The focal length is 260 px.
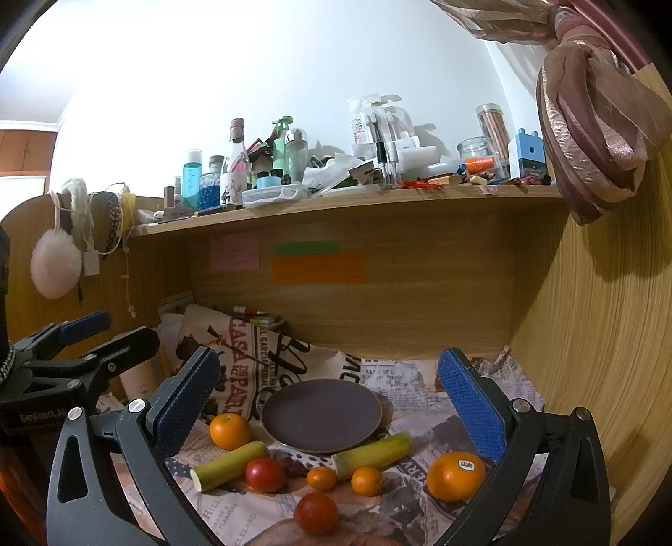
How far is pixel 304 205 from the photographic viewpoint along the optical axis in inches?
12.02

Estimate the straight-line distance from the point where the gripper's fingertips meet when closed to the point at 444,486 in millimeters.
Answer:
218

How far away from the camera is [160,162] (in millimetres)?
643

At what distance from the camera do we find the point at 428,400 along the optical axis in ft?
1.364

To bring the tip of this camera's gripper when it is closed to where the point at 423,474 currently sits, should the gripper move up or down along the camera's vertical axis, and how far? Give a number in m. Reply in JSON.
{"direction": "down", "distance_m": 0.210}

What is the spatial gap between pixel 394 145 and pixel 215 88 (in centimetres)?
63.4

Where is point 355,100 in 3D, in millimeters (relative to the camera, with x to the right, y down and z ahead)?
(52, -348, 421)

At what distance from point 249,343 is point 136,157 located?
81.4 cm

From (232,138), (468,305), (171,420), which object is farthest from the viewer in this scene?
(468,305)

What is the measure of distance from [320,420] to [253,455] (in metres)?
0.138

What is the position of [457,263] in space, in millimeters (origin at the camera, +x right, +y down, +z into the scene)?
(250, -29, 461)

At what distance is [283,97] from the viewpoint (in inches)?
20.20

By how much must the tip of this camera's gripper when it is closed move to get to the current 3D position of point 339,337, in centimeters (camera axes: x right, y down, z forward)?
(2.3, 9.1, 42.3)

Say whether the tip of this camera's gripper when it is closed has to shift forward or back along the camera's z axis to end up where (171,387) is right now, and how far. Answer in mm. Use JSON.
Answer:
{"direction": "back", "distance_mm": 57}

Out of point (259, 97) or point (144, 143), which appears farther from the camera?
point (144, 143)

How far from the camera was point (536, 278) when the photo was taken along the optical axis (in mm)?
330

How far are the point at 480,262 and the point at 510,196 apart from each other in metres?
0.237

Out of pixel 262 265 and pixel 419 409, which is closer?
pixel 419 409

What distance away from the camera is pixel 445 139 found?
1.445ft

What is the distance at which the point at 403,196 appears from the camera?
0.894 feet

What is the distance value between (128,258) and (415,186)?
21.75 inches

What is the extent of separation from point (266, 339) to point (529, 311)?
19.45 inches

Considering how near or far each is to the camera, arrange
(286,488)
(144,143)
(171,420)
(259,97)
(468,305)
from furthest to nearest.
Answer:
(144,143)
(259,97)
(468,305)
(286,488)
(171,420)

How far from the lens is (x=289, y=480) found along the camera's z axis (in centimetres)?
25.0

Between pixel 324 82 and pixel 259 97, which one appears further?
pixel 259 97

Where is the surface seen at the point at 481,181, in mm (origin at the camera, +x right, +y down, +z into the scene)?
(177, -113, 250)

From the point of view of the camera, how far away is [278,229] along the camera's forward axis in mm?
551
